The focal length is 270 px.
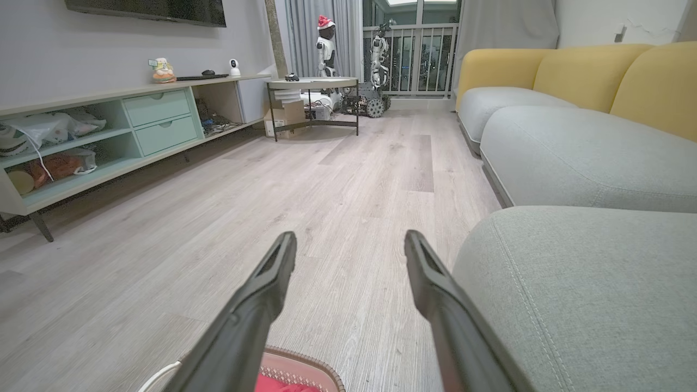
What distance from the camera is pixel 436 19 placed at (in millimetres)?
3498

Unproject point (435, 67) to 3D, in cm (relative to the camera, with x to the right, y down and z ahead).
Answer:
(118.0, -174.3, 367.0)

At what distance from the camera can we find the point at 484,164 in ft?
5.152

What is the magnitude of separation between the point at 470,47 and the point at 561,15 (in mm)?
892

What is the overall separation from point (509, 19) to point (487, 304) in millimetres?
3657

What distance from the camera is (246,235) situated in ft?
3.545

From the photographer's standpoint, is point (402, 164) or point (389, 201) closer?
point (389, 201)

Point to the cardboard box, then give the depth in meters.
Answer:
[283, 117], 2.380 meters

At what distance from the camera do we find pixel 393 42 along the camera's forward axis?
3725 mm

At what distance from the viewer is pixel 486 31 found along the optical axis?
10.069 feet

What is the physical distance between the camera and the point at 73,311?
2.483ft

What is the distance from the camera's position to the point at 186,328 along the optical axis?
0.699m

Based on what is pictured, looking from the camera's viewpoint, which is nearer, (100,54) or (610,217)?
(610,217)

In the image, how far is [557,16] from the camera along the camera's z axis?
2745mm

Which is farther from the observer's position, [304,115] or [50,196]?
[304,115]

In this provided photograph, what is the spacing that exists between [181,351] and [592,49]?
251.6cm

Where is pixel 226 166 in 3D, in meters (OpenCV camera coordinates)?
(-0.820, -0.199, 1.842)

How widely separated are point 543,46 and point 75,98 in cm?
385.4
